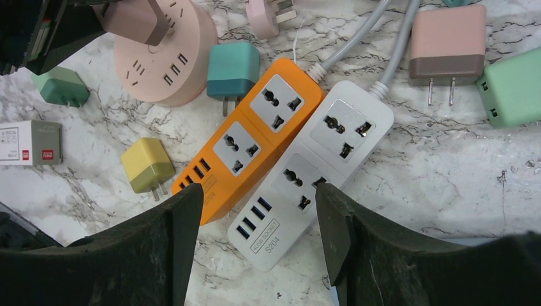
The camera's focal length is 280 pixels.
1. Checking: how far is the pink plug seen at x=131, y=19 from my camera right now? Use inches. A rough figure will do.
8 in
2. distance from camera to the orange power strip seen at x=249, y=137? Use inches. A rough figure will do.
9 in
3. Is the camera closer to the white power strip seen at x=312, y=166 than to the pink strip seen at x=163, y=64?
yes
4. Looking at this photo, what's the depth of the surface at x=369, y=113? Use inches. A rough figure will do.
7 in
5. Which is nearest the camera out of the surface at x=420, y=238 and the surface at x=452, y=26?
the surface at x=420, y=238
